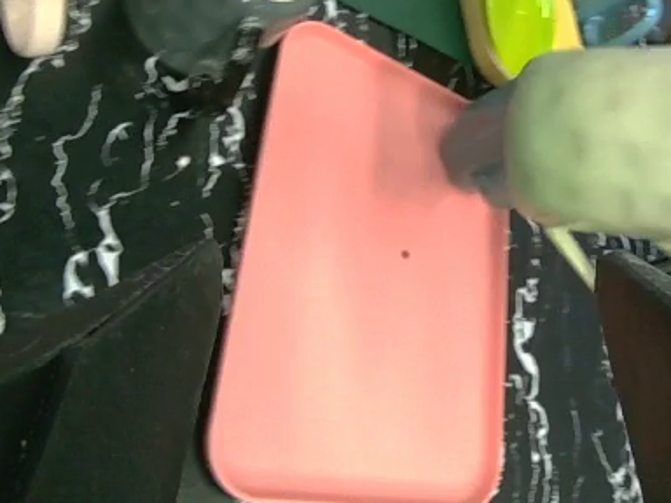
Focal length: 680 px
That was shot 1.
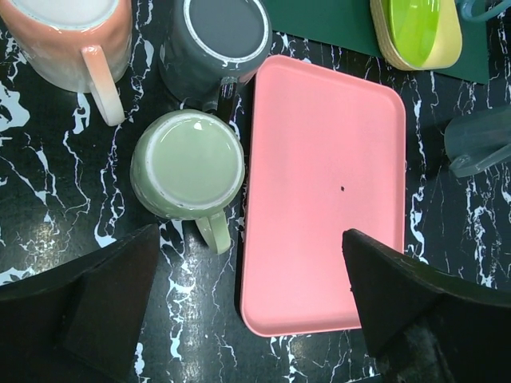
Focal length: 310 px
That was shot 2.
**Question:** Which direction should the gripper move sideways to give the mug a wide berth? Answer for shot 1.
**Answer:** Left

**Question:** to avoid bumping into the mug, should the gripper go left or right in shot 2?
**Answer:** Right

